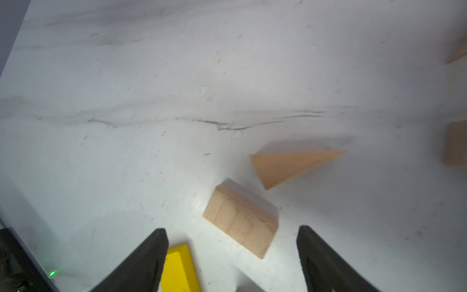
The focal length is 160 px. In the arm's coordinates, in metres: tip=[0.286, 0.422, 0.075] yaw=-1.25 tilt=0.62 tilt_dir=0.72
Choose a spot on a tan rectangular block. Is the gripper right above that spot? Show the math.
Tan rectangular block: pixel (239, 218)
Going straight down, the gripper lands at: (245, 214)
Gap right in the image ~ -0.005 m
Gap up in the image ~ -0.005 m
Image right, in the arm's axes = (cos(yaw), sin(yaw)) = (cos(-1.25), sin(-1.25)) = (0.315, -0.949)
Image up, in the arm's axes = (-sin(yaw), cos(yaw)) = (0.949, 0.315)
Move = gap right * image right + gap up * image up = -0.005 * (0.315, -0.949) + (-0.005) * (0.949, 0.315) = (-0.006, 0.003) m
New position = tip + move = (0.286, 0.422) + (-0.006, 0.003) = (0.280, 0.425) m
Length of the move = sqrt((-0.006)**2 + 0.003**2) = 0.007 m
Lined up (within 0.02 m)? 0.007 < 0.02, so yes
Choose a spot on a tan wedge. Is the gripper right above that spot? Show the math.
Tan wedge: pixel (290, 165)
Going straight down, the gripper lands at: (245, 214)
Gap right in the image ~ 0.036 m
Gap up in the image ~ 0.038 m
Image right, in the arm's axes = (cos(yaw), sin(yaw)) = (cos(-1.25), sin(-1.25)) = (0.315, -0.949)
Image up, in the arm's axes = (-sin(yaw), cos(yaw)) = (0.949, 0.315)
Move = gap right * image right + gap up * image up = 0.036 * (0.315, -0.949) + 0.038 * (0.949, 0.315) = (0.047, -0.022) m
New position = tip + move = (0.286, 0.422) + (0.047, -0.022) = (0.333, 0.400) m
Length of the move = sqrt(0.047**2 + (-0.022)**2) = 0.052 m
Lined up (within 0.02 m)? 0.052 >= 0.02, so no
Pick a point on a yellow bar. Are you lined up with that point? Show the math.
Yellow bar: pixel (179, 270)
Going straight down, the gripper lands at: (245, 214)
Gap right in the image ~ -0.062 m
Gap up in the image ~ -0.053 m
Image right, in the arm's axes = (cos(yaw), sin(yaw)) = (cos(-1.25), sin(-1.25)) = (0.315, -0.949)
Image up, in the arm's axes = (-sin(yaw), cos(yaw)) = (0.949, 0.315)
Move = gap right * image right + gap up * image up = -0.062 * (0.315, -0.949) + (-0.053) * (0.949, 0.315) = (-0.070, 0.042) m
New position = tip + move = (0.286, 0.422) + (-0.070, 0.042) = (0.216, 0.464) m
Length of the move = sqrt((-0.070)**2 + 0.042**2) = 0.082 m
Lined up (within 0.02 m)? 0.082 >= 0.02, so no
